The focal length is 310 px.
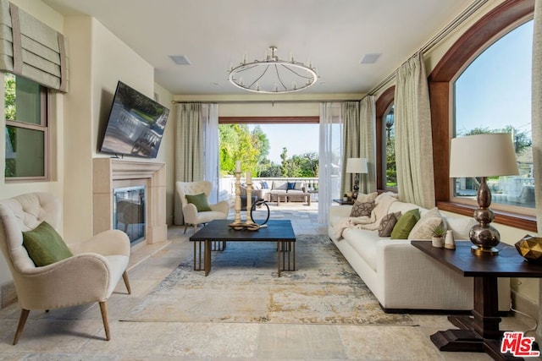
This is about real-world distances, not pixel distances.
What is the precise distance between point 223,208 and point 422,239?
3652 mm

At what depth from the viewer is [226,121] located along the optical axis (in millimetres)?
6512

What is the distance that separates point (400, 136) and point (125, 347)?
3.77 meters

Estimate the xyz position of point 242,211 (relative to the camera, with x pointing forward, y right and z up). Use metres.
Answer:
(8.42, -0.77, -0.85)

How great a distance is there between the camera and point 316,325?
218cm

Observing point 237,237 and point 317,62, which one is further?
point 317,62

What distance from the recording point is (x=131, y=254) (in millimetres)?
3941

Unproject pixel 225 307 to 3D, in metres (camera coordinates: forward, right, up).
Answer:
(2.47, -0.36, -1.02)

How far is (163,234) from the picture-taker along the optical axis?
15.4ft

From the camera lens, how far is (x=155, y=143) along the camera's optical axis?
4.52 meters

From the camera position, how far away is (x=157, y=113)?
4285 millimetres

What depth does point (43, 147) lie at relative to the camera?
9.95ft

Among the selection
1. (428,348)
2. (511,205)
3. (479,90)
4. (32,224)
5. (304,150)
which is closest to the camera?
(428,348)

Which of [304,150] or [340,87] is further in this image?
[304,150]

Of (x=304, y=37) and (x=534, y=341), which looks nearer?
(x=534, y=341)

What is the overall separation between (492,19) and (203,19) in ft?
8.68

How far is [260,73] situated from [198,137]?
1.95m

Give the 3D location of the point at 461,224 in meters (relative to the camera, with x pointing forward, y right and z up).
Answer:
(2.55, 1.58, -0.36)

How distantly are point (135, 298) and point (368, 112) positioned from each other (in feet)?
16.2

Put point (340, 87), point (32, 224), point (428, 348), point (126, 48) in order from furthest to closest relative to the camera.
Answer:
point (340, 87) > point (126, 48) > point (32, 224) > point (428, 348)

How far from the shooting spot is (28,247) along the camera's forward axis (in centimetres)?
200

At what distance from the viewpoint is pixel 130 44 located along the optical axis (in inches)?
150

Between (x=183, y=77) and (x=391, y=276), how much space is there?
172 inches
